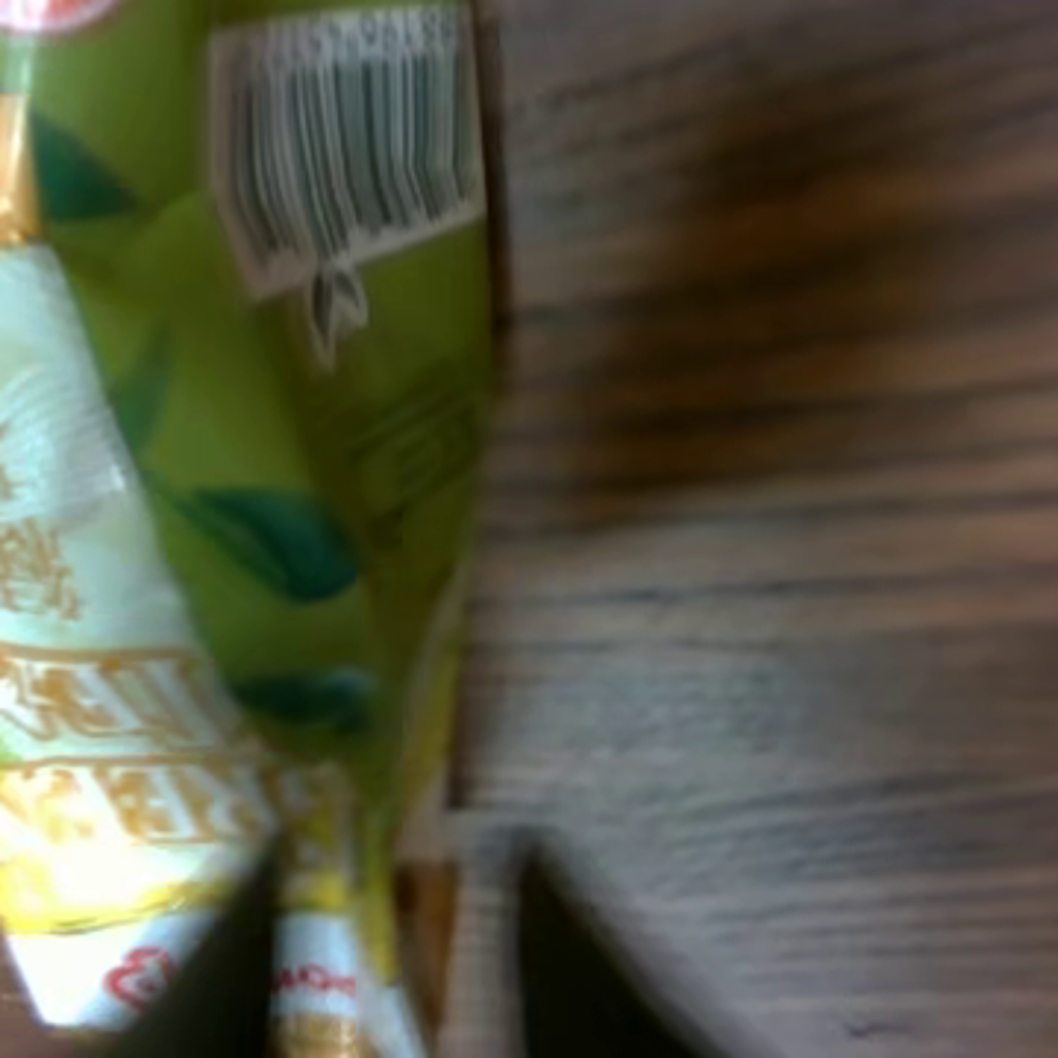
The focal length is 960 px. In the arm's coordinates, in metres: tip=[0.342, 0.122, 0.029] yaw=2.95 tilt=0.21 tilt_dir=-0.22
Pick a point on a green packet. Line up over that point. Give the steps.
Green packet: at (104, 210)
Where the gripper would land: (392, 874)
Gap right in the image ≈ -0.017 m
Gap up in the image ≈ 0.064 m
Image right, in the arm's axes = (cos(yaw), sin(yaw)) = (cos(2.95), sin(2.95)) = (-0.982, 0.190)
Image up, in the arm's axes = (-sin(yaw), cos(yaw)) = (-0.190, -0.982)
Move = gap right · image right + gap up · image up = -0.017 · (-0.982, 0.190) + 0.064 · (-0.190, -0.982) = (0.005, -0.066) m
Target = tip + move = (0.342, 0.122) + (0.005, -0.066) = (0.347, 0.056) m
Length of the move = √(0.005² + (-0.066)²) = 0.066 m
Lined up before the move (within 0.02 m)? 0.066 ≥ 0.02, so no
